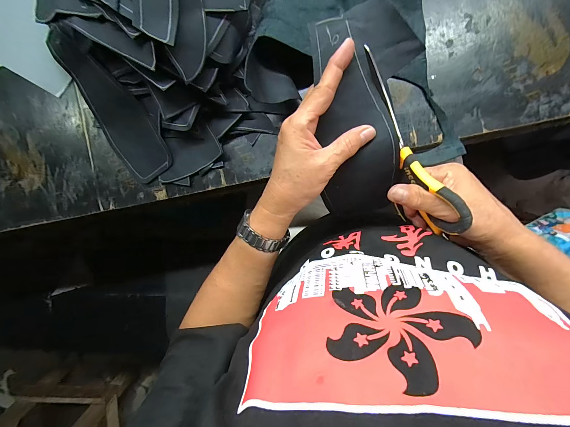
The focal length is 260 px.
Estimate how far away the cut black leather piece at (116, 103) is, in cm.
31.3
